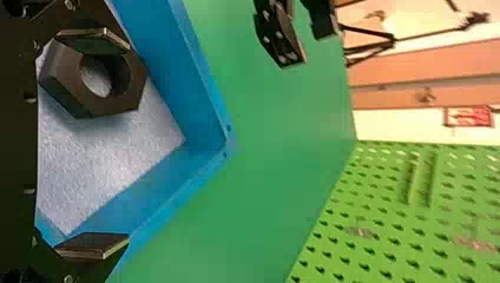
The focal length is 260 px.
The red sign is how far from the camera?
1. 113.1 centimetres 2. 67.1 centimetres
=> 1
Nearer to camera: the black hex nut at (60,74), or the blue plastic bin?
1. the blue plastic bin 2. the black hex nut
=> 2
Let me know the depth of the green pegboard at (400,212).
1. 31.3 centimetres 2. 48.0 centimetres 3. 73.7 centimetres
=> 3
